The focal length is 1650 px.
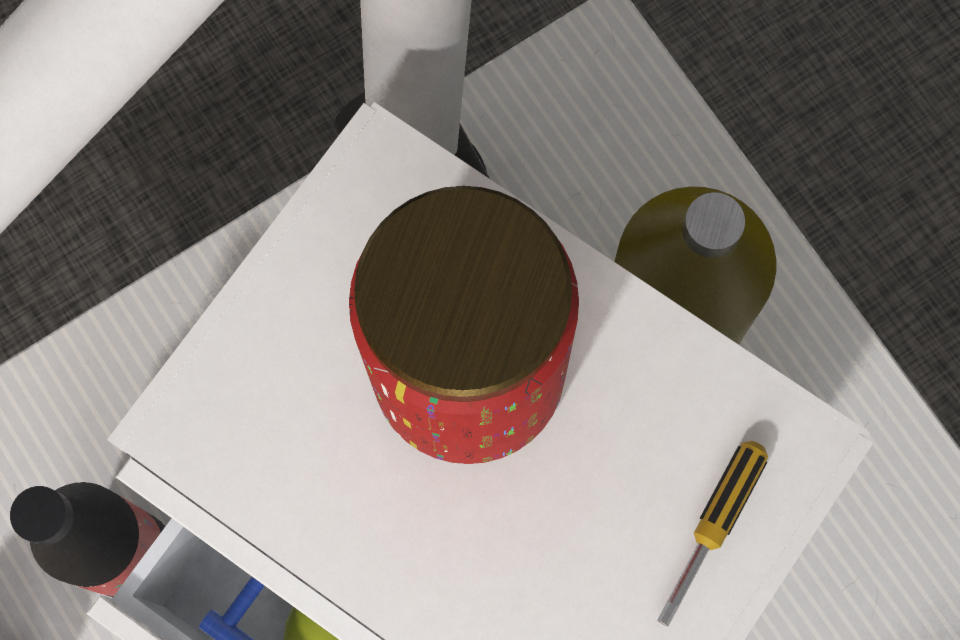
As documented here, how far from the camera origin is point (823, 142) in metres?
1.858

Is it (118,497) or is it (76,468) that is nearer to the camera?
(118,497)

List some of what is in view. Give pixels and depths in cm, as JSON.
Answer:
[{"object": "bottle", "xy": [84, 533], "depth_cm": 92.6}]

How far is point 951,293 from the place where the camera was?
181.6cm

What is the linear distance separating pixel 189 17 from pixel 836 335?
618 millimetres

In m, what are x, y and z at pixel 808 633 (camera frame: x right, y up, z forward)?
(0.217, -0.207, 1.093)

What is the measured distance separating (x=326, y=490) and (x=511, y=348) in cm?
17.6

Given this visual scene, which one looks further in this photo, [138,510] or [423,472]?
[138,510]

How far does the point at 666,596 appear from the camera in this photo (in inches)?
29.19

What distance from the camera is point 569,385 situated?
764mm

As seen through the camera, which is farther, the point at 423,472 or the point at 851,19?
the point at 851,19

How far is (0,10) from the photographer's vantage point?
6.242 ft

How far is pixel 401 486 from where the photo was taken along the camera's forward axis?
0.754 metres

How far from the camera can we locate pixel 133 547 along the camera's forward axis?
3.233ft

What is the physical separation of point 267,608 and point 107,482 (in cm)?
20.4

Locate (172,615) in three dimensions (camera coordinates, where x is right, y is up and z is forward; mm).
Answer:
(-177, -171, 953)

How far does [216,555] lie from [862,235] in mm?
1057

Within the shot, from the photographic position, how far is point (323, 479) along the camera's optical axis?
2.477 ft
